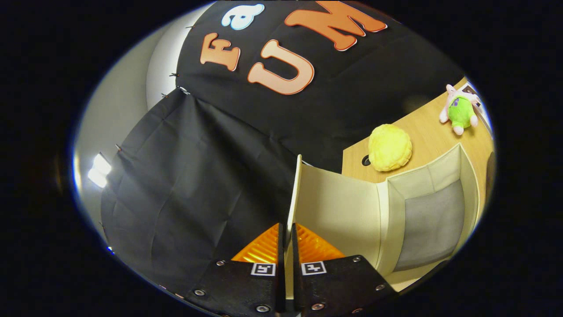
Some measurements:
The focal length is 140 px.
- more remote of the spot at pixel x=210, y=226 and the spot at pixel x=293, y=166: the spot at pixel x=293, y=166
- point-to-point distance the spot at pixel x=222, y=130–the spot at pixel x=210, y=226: 675 mm
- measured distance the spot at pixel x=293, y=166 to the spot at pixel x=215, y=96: 782 mm
